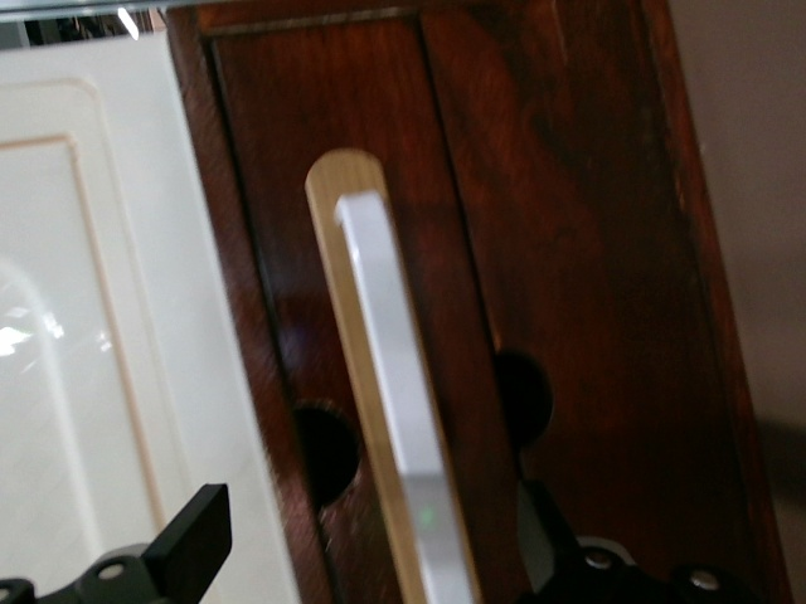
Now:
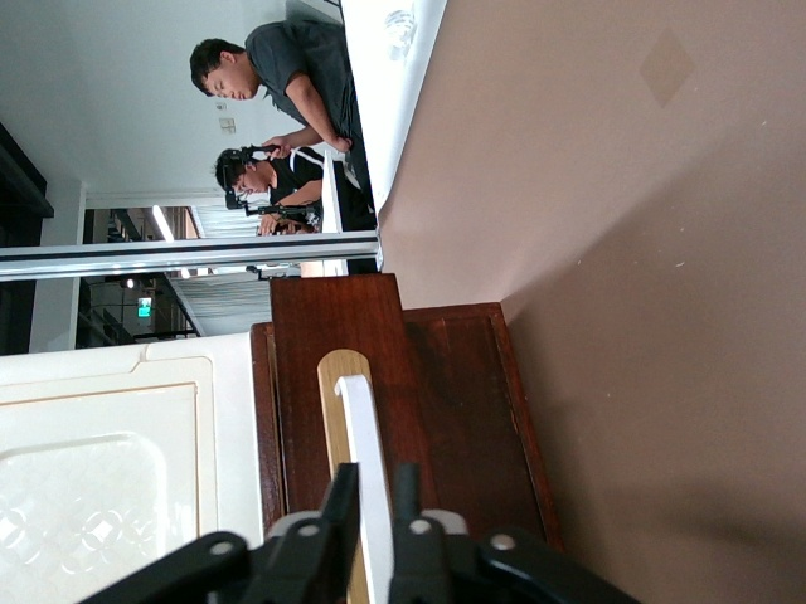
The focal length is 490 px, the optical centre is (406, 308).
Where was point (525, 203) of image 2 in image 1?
out of view
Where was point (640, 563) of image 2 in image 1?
out of view
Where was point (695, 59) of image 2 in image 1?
out of view
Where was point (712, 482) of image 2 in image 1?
out of view
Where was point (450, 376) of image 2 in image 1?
[567, 111]
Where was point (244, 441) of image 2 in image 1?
[190, 247]
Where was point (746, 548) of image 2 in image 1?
out of view
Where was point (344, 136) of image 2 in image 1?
out of view
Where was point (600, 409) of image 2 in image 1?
out of view
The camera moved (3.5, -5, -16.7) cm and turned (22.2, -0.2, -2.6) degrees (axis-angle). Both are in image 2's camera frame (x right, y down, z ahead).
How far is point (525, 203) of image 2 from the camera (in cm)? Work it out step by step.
Match in image 1: out of view, so can't triangulate
Depth by eye ~ 35.1 cm
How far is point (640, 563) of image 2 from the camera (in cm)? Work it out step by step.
Match in image 1: out of view, so can't triangulate
Depth by eye ~ 26.5 cm
